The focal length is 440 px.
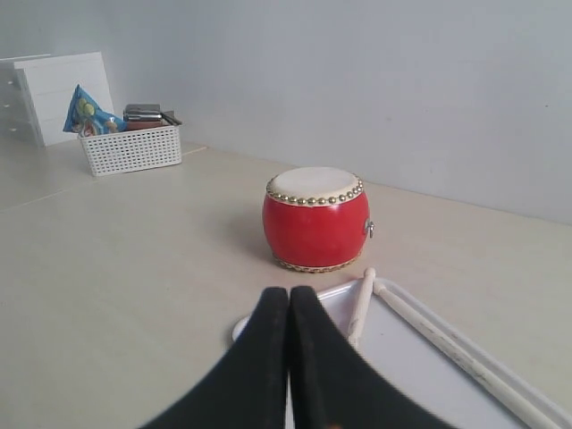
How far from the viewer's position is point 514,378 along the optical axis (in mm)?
376

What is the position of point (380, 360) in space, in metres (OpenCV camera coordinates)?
(0.087, 0.149, 0.405)

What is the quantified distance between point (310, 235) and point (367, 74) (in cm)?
37.0

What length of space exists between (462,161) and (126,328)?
54.1cm

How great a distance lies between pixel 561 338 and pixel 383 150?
0.44 m

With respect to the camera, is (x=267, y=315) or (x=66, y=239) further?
(x=66, y=239)

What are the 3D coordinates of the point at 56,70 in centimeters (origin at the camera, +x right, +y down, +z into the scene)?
(-67.3, -37.5, 131.3)

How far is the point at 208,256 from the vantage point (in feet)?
2.02

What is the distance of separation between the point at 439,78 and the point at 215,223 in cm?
41.7

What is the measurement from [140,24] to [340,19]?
65.1cm

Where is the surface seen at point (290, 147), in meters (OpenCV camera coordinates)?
(0.014, -0.109, 0.954)

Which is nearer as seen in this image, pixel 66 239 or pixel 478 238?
pixel 478 238

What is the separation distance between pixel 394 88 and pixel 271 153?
35.4 cm

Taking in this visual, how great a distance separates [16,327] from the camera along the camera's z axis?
493 millimetres

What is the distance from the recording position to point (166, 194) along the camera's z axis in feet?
2.81

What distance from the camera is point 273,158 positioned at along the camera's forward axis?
3.301ft

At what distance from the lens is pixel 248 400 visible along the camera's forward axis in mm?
68

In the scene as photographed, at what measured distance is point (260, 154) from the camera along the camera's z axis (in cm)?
103.3

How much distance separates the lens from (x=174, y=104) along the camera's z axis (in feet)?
3.96

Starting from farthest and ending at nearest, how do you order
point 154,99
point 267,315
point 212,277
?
1. point 154,99
2. point 212,277
3. point 267,315

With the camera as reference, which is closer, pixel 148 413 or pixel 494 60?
pixel 148 413

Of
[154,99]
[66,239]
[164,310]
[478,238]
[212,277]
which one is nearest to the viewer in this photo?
[164,310]

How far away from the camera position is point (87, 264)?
0.62 metres
